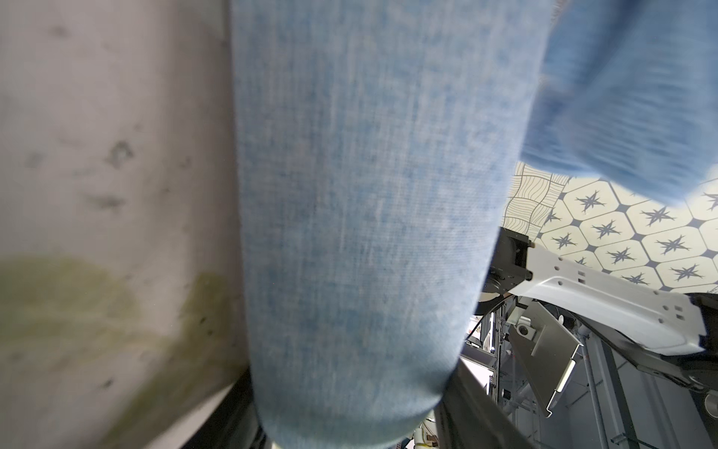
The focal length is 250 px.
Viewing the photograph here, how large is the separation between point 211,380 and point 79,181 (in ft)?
0.195

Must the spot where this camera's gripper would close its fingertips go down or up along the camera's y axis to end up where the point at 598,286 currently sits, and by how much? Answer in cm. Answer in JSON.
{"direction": "down", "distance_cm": 3.5}

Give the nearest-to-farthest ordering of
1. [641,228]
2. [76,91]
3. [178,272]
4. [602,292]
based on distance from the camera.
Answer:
[76,91] → [178,272] → [602,292] → [641,228]

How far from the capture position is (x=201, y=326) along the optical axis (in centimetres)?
6.3

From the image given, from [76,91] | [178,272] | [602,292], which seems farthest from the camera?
[602,292]

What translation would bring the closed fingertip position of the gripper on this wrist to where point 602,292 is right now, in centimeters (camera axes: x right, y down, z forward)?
(33.8, 4.2, 24.7)

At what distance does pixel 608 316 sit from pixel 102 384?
53.2 cm

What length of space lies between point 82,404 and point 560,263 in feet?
1.458

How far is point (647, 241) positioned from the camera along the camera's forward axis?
0.569 m

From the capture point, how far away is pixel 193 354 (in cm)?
6.4

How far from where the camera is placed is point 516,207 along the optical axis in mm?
686

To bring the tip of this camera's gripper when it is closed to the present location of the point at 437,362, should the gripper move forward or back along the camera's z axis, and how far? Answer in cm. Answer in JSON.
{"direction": "back", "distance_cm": 2.6}

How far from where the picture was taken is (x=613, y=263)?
626mm

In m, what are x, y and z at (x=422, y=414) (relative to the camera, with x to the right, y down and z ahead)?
(0.020, 0.054, 0.075)

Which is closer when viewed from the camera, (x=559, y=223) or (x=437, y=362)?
(x=437, y=362)

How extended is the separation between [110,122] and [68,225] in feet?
0.051

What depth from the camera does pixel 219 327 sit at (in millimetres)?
69

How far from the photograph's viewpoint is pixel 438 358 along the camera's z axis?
69 mm

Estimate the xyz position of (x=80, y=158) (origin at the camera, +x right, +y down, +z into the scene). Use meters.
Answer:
(-0.040, -0.008, 0.036)

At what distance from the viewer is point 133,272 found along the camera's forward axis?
4.6 cm

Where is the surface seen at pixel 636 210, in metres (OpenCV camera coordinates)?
(0.623, -0.018, 0.555)

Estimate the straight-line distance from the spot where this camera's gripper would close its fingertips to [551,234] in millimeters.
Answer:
780

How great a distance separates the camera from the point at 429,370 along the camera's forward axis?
0.069 m

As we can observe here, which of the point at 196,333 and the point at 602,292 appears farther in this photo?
the point at 602,292

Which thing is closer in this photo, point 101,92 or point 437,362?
point 101,92

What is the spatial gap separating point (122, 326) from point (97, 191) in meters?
0.025
